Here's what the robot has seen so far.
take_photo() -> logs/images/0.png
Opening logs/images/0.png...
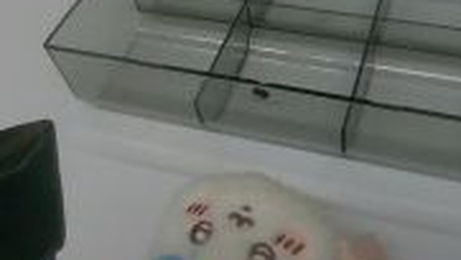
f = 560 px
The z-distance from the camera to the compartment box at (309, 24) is 248 millimeters.
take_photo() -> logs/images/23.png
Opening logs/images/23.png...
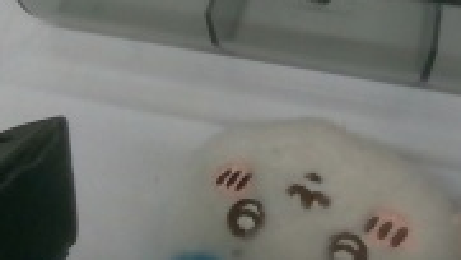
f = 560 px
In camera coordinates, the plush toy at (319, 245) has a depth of 109 millimeters.
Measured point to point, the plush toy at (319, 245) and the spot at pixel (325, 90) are 64 millimeters apart.
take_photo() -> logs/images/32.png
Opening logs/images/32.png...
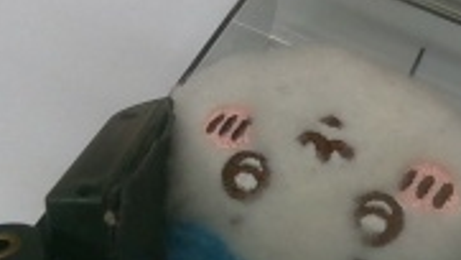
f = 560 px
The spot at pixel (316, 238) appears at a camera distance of 71 millimeters.
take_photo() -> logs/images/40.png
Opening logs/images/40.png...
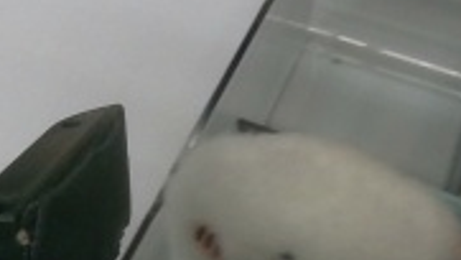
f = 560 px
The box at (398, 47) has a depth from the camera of 180 millimeters.
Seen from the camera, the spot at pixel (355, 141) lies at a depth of 169 millimeters.
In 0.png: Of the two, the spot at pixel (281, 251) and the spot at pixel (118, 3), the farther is the spot at pixel (118, 3).
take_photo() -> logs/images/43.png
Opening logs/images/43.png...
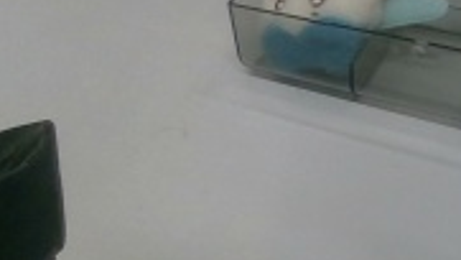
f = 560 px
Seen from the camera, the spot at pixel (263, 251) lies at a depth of 210 millimeters.
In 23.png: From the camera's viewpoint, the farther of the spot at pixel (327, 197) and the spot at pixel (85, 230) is the spot at pixel (85, 230).
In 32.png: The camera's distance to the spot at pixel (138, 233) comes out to 74 millimeters.
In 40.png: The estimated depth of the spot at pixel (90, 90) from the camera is 191 millimeters.
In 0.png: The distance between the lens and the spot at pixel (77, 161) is 244 millimeters.
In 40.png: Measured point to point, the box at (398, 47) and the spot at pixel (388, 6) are 16 millimeters apart.
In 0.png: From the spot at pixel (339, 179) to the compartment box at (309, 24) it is 75 millimeters.
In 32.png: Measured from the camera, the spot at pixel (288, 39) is 227 millimeters away.
